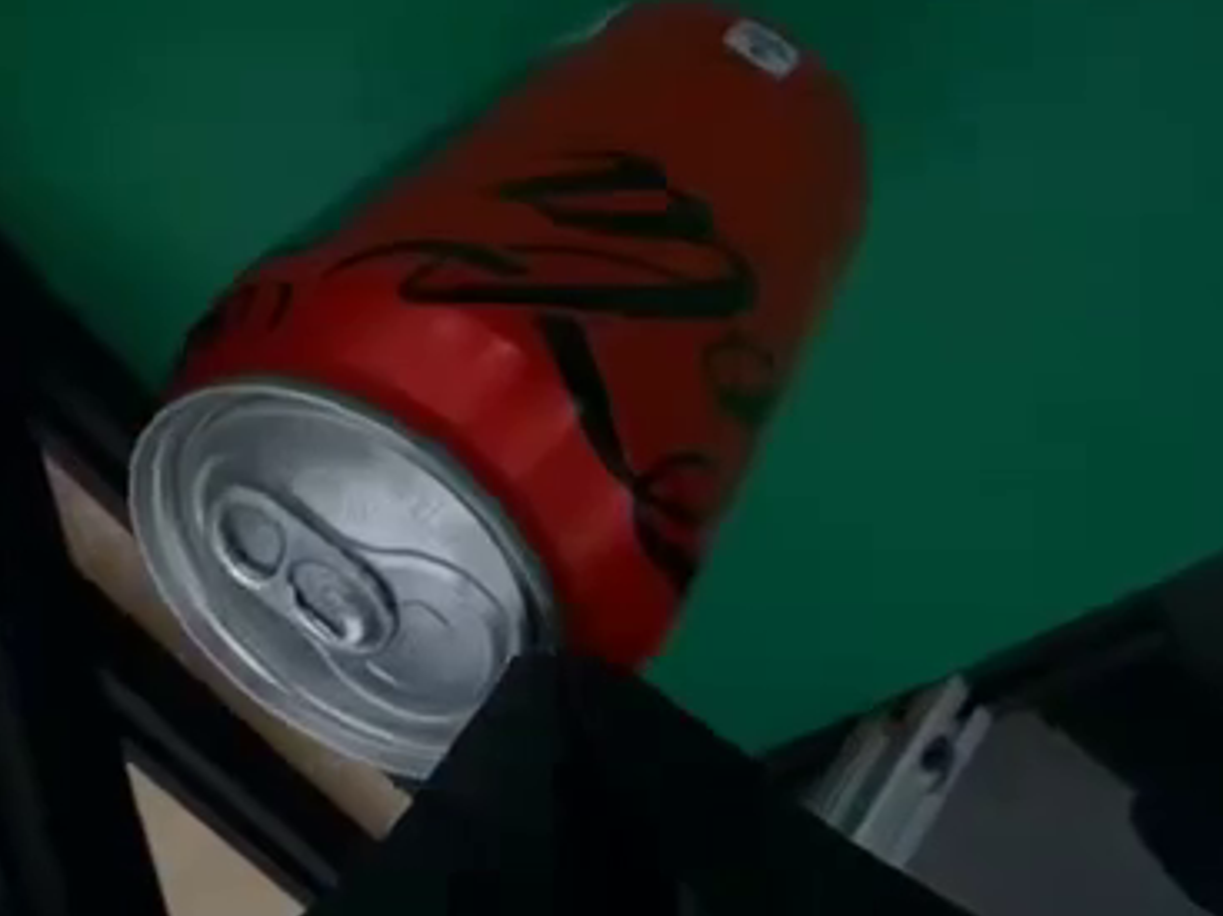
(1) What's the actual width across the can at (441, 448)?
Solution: roughly 2.1in
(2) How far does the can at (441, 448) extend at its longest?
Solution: roughly 4.2in
